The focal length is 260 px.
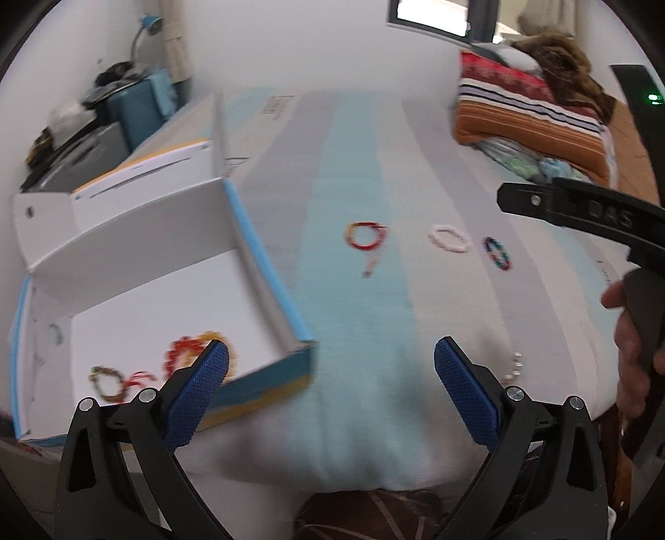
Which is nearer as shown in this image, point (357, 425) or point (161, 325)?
point (357, 425)

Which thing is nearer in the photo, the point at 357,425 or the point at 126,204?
the point at 357,425

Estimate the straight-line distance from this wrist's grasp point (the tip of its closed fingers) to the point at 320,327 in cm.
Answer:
16.6

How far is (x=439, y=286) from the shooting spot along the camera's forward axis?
34.0cm

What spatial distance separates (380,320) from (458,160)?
662 millimetres

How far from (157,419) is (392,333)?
0.885 ft

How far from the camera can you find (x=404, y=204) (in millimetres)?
469

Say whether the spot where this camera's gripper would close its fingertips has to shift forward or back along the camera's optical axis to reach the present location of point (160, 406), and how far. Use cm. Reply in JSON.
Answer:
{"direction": "back", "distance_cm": 6.9}

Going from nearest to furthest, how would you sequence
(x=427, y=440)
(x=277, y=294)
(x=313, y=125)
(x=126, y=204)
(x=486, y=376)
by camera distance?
(x=486, y=376)
(x=277, y=294)
(x=427, y=440)
(x=126, y=204)
(x=313, y=125)

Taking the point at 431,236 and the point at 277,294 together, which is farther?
the point at 431,236

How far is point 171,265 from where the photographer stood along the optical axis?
312 mm

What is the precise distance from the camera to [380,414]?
233 millimetres

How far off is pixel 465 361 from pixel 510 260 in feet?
1.380

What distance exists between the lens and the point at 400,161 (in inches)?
23.91

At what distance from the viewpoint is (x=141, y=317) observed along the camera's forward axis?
0.271 meters

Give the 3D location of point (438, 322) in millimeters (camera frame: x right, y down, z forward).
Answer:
(138, 63, 305)

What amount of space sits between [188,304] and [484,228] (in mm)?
535

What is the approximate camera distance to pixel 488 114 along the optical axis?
0.646 meters

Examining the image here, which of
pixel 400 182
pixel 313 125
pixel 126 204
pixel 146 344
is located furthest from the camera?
pixel 313 125

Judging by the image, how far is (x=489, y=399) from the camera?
64 mm

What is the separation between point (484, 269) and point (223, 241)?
410 millimetres

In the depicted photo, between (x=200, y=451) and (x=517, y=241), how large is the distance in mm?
632

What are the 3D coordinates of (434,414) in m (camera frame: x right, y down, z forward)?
(0.113, 0.154, 0.231)

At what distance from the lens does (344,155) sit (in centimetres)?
60.2

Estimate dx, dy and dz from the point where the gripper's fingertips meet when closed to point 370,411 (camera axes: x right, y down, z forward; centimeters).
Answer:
(4.1, 10.8, 10.5)

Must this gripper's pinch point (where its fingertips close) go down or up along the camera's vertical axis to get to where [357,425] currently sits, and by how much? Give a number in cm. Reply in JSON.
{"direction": "down", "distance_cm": 12.0}

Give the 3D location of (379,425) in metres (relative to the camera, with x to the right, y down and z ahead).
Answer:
(0.050, 0.156, 0.226)
